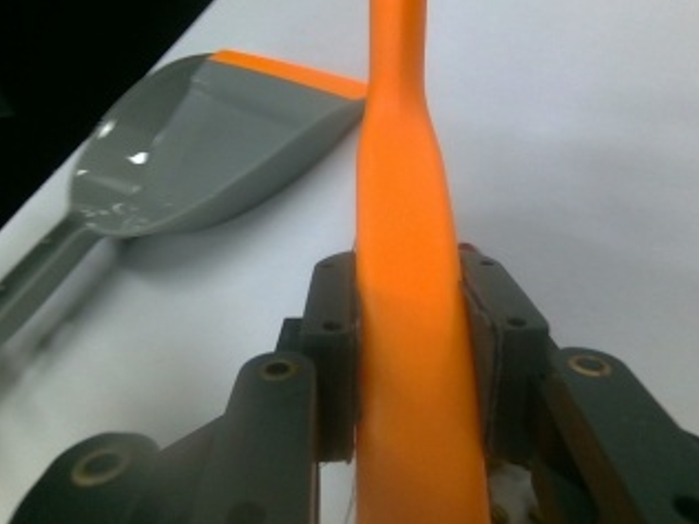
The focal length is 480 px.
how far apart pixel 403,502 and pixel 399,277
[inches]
About 1.5 in apart.
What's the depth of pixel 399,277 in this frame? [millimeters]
I'd estimate 89 mm.
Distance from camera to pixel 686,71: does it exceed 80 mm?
yes
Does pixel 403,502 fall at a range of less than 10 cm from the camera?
yes
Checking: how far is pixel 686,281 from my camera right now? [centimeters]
Somewhere near 13.5 cm.
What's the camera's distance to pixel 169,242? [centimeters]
26.9 cm or so.
